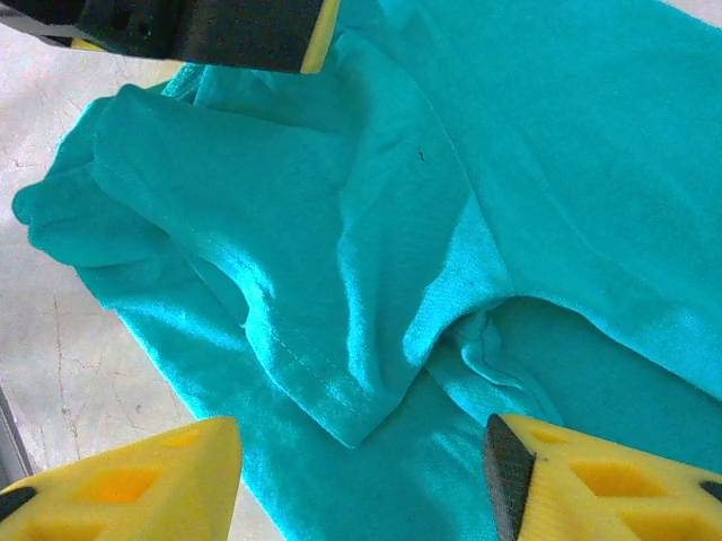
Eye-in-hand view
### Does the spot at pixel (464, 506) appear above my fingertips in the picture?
No.

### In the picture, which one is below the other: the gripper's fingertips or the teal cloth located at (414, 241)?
The gripper's fingertips appear below the teal cloth located at (414, 241) in the picture.

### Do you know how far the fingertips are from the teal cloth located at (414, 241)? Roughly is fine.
Looks like 71 millimeters.

